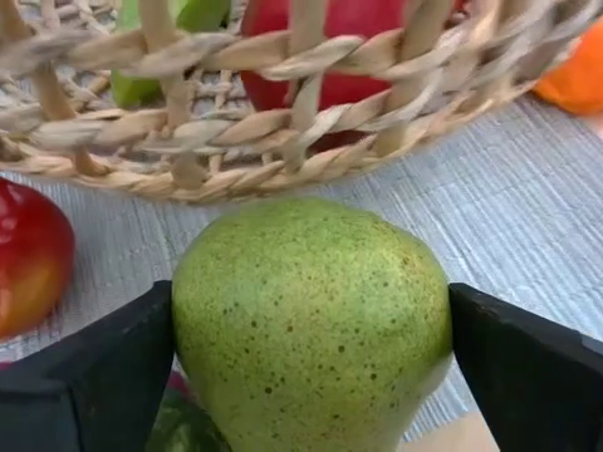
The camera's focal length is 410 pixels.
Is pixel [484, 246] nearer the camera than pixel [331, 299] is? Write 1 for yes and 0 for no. 0
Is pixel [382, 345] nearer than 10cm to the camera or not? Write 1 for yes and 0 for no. 1
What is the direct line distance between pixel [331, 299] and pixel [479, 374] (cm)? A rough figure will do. roughly 4cm
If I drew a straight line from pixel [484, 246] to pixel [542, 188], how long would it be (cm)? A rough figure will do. roughly 5cm
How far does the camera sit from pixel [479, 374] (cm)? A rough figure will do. roughly 9cm
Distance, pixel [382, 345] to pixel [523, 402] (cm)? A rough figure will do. roughly 3cm
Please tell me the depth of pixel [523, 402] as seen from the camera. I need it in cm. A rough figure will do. roughly 8cm
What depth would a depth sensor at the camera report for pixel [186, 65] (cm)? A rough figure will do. roughly 7cm
